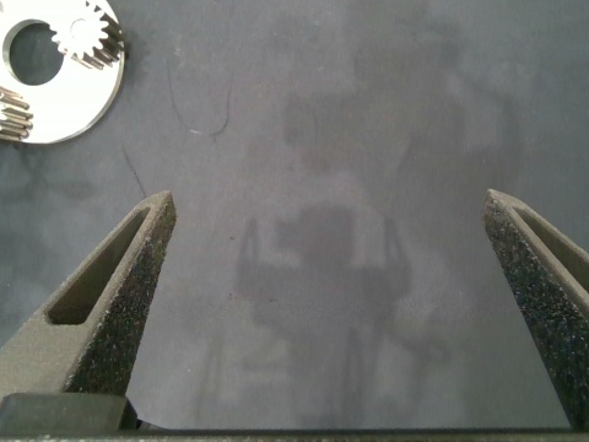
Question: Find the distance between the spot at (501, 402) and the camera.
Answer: Estimated at 0.307 m.

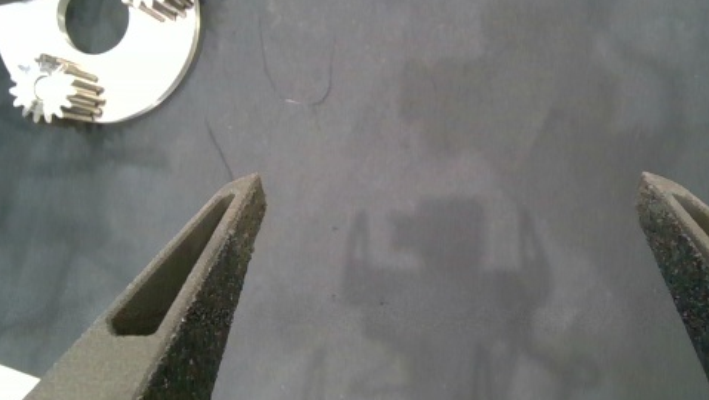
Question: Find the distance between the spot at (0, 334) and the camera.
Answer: Estimated at 0.359 m.

